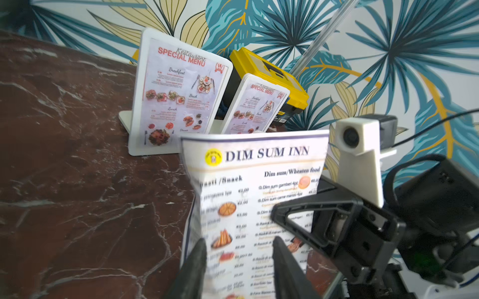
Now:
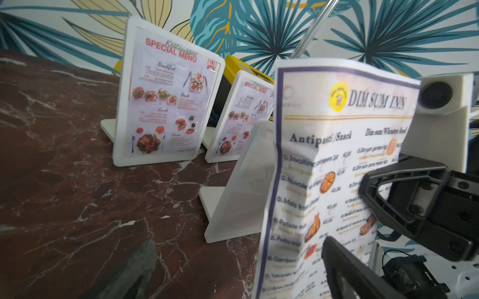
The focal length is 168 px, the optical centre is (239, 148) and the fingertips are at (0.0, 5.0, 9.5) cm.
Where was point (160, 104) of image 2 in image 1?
[170, 103]
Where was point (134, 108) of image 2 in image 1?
[147, 107]
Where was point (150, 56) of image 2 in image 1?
[162, 63]
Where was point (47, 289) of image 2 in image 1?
[78, 252]
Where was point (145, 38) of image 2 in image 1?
[157, 47]
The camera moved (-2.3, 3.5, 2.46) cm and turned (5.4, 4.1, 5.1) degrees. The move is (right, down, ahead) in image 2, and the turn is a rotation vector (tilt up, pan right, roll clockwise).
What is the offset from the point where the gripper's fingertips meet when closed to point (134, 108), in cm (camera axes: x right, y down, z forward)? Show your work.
Match in image 1: (147, 107)
Lens distortion: small
With the camera's turn undone = (147, 107) rotated by (-5.4, -4.1, -5.1) degrees = (130, 131)
Disparity in y = 131 − 108 = 23 px
Pixels from centre = 131 − 148 = -17 px
Depth = (focal length × move down − pixels from centre × move ahead) ÷ disparity = (168 × 3.5 − (-17) × 2.46) ÷ 23 = (588 − (-41.82)) ÷ 23 = 629.82 ÷ 23 = 27.4 cm
Right of the camera ≈ -17.1 cm
Down from the camera ≈ -6.2 cm
From the fingertips = (right, down, depth) − fingertips = (-17.1, -6.2, 27.4) − (0.0, 5.0, 9.5) = (-17.1, -11.2, 17.9) cm
Between the fingers? no
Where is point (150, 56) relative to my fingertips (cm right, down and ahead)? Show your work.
Match in image 1: (162, 63)
Lens distortion: small
With the camera's turn undone = (162, 63) rotated by (-5.4, -4.1, -5.1) degrees = (144, 87)
Disparity in y = 87 − 56 = 31 px
Pixels from centre = 87 − 148 = -61 px
Depth = (focal length × move down − pixels from centre × move ahead) ÷ disparity = (168 × 3.5 − (-61) × 2.46) ÷ 31 = (588 − (-150.06)) ÷ 31 = 738.06 ÷ 31 = 23.8 cm
Right of the camera ≈ -12.6 cm
Down from the camera ≈ -12.3 cm
From the fingertips = (right, down, depth) − fingertips = (-12.6, -12.3, 23.8) − (0.0, 5.0, 9.5) = (-12.6, -17.3, 14.3) cm
Between the fingers? no
